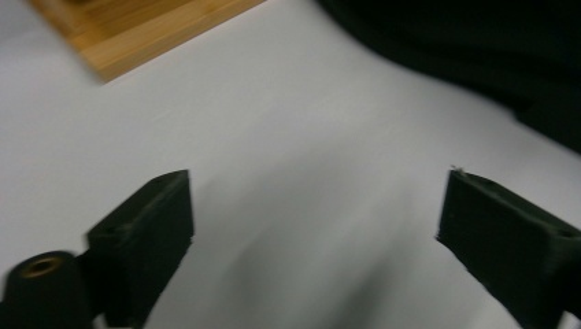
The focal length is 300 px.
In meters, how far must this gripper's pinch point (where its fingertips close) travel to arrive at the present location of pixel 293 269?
0.042

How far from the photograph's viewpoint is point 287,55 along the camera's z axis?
197mm

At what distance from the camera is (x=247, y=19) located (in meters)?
0.213

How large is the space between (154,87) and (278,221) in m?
0.112

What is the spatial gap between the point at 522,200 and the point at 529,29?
0.422 feet

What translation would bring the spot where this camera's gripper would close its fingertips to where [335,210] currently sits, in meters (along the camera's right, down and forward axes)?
(0.012, 0.015, 0.030)

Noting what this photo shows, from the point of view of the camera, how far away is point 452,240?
0.089m

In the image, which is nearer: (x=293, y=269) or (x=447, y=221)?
(x=447, y=221)

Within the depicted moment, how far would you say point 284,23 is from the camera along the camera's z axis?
213mm

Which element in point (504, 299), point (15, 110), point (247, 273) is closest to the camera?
point (504, 299)

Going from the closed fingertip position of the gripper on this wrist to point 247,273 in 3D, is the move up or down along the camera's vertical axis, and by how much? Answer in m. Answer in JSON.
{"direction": "down", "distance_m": 0.039}

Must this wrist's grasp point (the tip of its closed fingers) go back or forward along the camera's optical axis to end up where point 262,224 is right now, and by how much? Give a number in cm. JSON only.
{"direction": "forward", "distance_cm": 2.5}

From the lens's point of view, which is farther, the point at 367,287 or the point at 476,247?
the point at 367,287

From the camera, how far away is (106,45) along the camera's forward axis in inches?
7.08

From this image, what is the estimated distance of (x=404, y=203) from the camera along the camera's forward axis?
148 millimetres

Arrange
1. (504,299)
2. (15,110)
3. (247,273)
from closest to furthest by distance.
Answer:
(504,299) → (247,273) → (15,110)

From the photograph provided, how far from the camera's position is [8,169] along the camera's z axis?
0.478 feet

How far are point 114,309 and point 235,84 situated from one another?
14.3 centimetres

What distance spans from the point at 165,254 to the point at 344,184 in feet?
0.318

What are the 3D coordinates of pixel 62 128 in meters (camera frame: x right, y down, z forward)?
(-0.124, -0.020, 0.160)

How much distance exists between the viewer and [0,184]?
14.2cm

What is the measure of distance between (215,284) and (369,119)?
0.119 m

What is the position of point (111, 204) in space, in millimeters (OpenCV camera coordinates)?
(-84, 19, 139)

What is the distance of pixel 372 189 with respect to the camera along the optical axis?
150 millimetres

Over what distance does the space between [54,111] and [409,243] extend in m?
0.200

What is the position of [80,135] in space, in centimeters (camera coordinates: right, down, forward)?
(-11.3, -1.6, 15.8)

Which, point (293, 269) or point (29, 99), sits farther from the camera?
point (29, 99)
